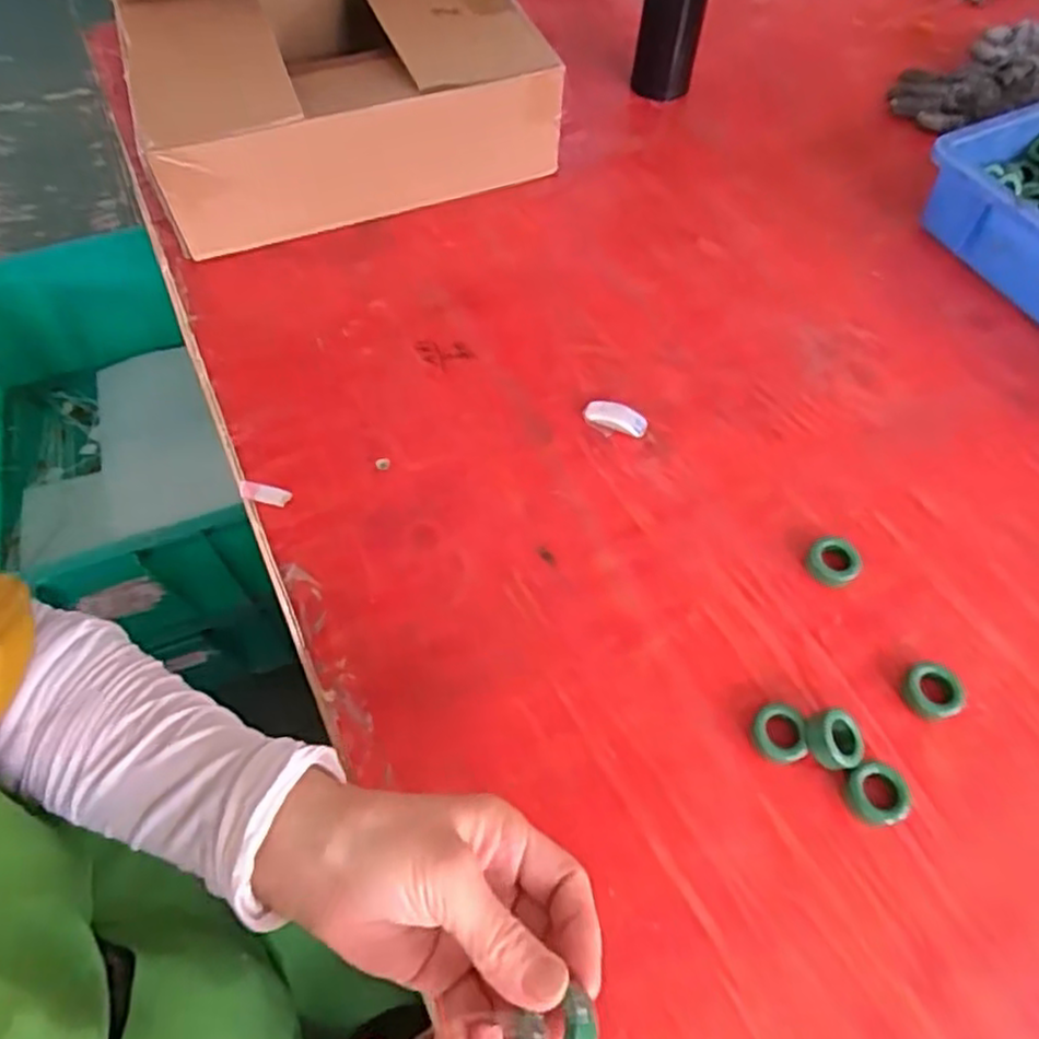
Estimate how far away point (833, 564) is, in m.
0.48
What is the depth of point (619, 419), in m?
0.55
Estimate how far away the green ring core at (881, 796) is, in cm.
40.7
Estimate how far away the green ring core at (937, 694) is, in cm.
43.7
